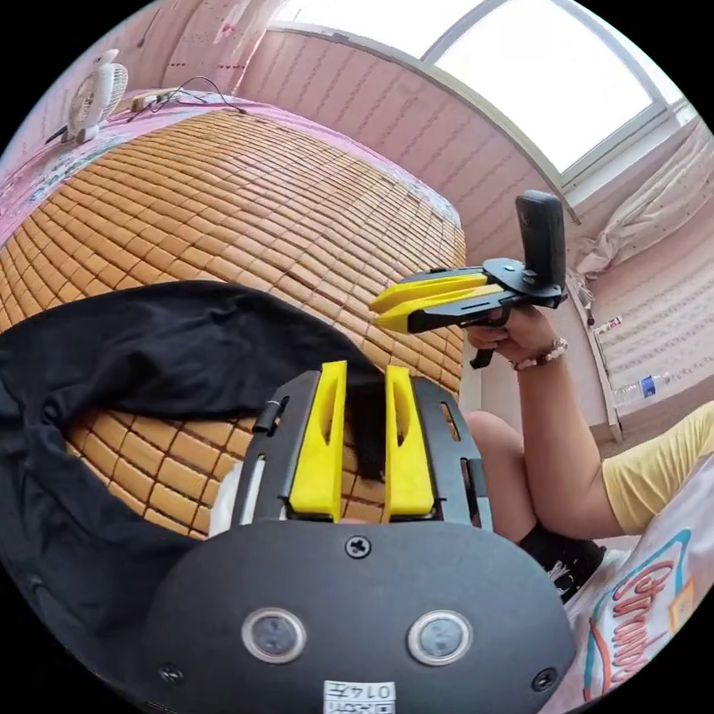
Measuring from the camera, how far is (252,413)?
0.198 meters

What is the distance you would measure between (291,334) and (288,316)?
0.064 ft

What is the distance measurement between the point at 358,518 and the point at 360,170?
26.95 inches

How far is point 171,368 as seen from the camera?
17.2 centimetres

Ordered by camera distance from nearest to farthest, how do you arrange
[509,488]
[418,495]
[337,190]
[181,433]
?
[418,495] < [181,433] < [509,488] < [337,190]

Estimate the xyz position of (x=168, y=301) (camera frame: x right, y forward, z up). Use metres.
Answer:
(-0.194, 0.194, 0.058)

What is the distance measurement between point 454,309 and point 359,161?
1.958ft

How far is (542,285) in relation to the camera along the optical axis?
168 mm

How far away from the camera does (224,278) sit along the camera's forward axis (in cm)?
23.6

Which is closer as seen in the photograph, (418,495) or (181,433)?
(418,495)

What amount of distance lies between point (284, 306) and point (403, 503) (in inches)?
8.64

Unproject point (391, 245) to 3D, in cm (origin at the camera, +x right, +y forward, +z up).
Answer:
(6.0, 38.9, 19.9)

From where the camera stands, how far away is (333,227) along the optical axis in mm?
343

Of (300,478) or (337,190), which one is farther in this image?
(337,190)

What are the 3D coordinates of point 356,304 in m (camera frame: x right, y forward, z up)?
(-0.001, 0.300, 0.068)

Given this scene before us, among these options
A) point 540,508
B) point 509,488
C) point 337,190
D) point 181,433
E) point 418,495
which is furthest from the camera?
point 337,190

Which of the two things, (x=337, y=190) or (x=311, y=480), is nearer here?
(x=311, y=480)

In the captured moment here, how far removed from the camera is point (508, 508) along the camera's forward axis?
0.783ft

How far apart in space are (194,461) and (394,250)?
0.409m

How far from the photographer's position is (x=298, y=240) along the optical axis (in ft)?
0.991

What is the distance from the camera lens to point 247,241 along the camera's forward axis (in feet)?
0.879

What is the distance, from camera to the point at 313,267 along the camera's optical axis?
0.967 ft

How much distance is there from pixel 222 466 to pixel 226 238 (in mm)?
266
